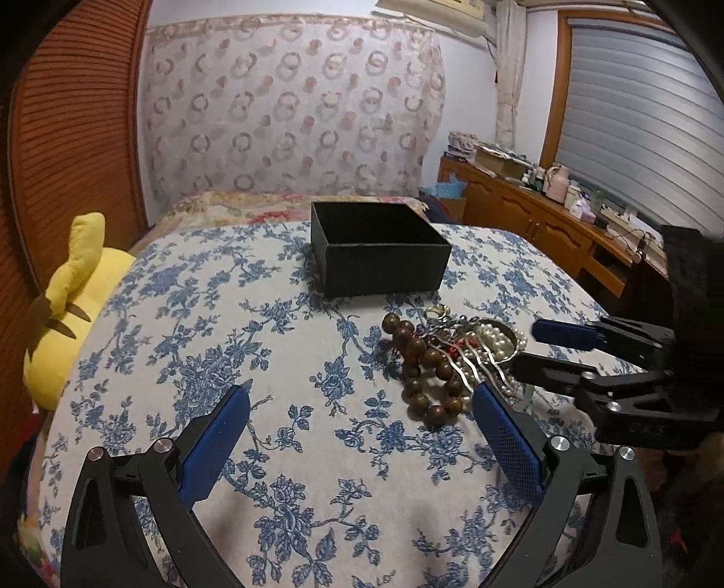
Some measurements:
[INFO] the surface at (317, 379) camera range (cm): 19.6
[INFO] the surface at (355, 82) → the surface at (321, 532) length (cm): 227.2
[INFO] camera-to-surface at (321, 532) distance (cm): 11.2
